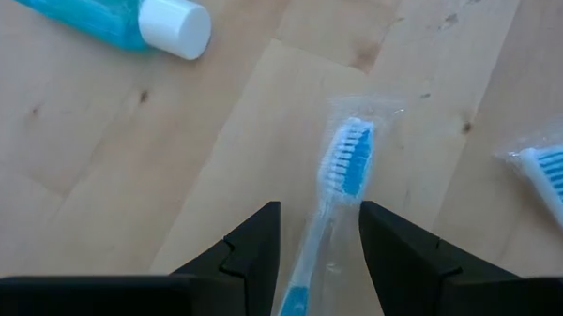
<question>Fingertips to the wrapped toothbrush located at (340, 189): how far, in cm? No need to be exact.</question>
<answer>1</answer>
